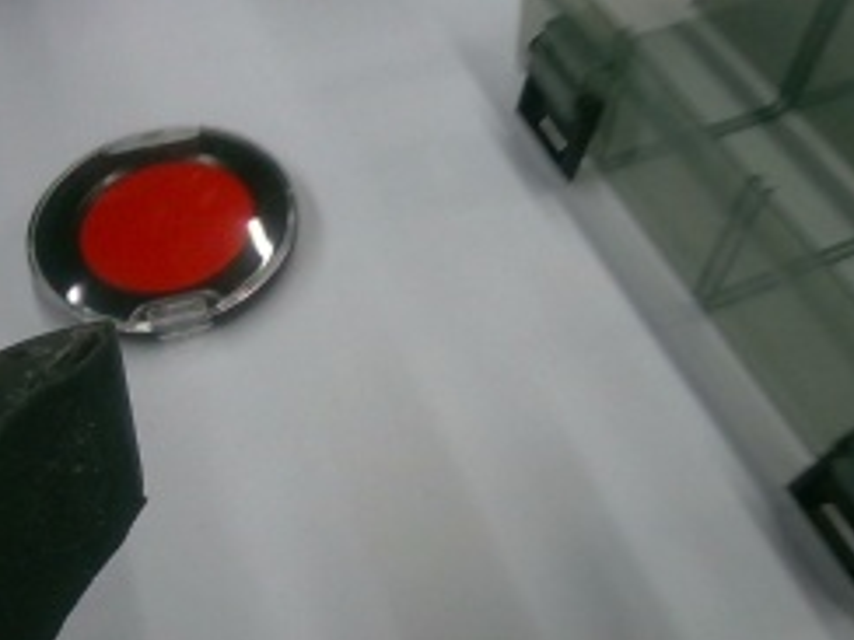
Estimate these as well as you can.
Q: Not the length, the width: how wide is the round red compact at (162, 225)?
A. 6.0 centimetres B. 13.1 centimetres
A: A
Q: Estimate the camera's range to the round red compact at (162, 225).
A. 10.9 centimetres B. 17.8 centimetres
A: B
